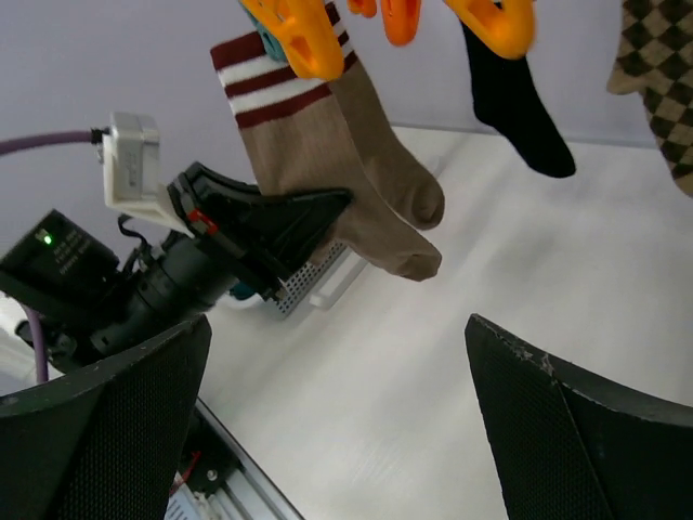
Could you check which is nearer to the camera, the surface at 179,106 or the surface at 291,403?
The surface at 291,403
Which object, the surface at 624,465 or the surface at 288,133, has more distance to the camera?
The surface at 288,133
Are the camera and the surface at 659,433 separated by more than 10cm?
Nope
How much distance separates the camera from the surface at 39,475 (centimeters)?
Around 6.6cm
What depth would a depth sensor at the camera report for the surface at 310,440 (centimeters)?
Around 55.1cm
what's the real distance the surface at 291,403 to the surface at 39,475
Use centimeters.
Around 56.1cm
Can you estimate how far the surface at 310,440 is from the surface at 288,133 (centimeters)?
Around 40.7cm
